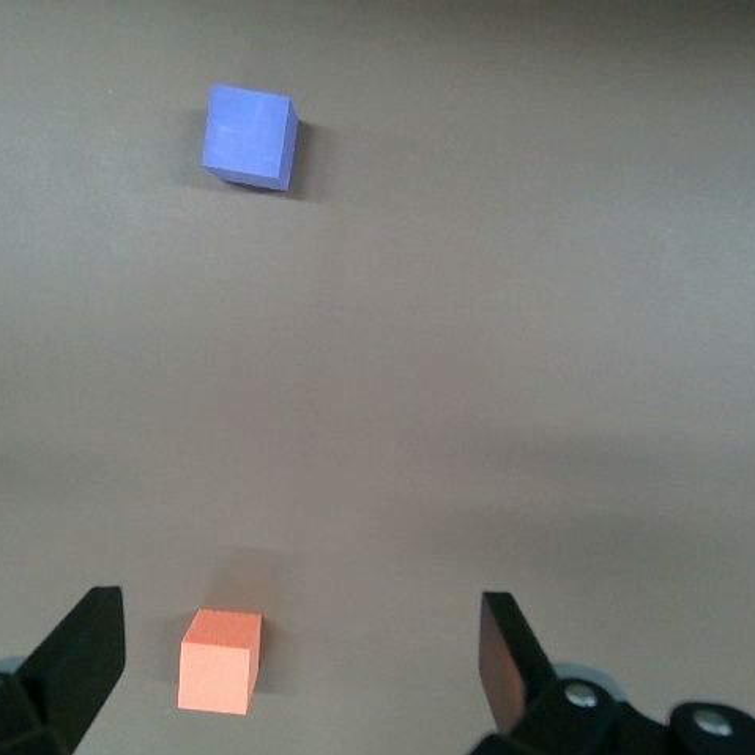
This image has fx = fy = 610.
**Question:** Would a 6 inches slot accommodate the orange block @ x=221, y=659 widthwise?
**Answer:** Yep.

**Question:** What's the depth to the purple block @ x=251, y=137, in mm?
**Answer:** It's roughly 458 millimeters from the lens.

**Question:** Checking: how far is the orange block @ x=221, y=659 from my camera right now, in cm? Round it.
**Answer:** I'd say 52 centimeters.

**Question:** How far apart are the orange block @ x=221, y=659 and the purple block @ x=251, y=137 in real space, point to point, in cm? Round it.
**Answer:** They're about 43 centimeters apart.

